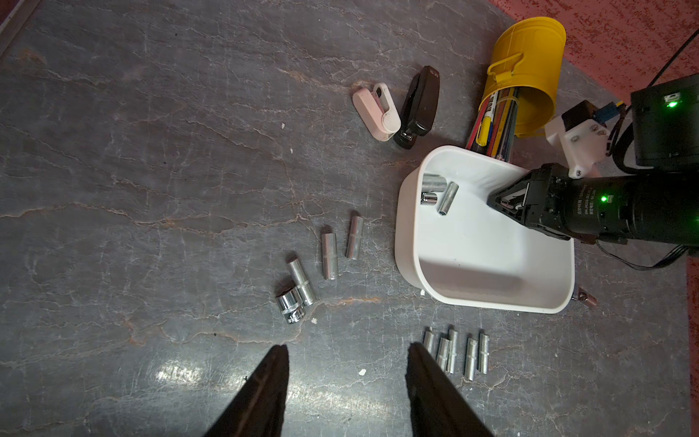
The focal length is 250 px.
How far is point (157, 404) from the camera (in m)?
0.218
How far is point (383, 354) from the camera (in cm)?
29.1
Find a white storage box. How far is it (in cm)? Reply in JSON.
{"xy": [487, 264], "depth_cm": 35.5}
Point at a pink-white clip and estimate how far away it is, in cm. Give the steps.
Position in the image: (375, 112)
Edges: (362, 119), (394, 105)
Span in the image = √((394 - 362)² + (119 - 105)²) = 35 px
Physical span ≈ 4.2 cm
Distance = focal length · physical span / span in the image = 250 · 4.2 / 35 = 30.0 cm
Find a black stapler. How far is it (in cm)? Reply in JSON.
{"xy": [418, 105], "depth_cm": 30.3}
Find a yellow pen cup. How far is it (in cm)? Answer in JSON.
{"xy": [525, 76], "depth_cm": 32.0}
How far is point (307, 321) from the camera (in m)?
0.269
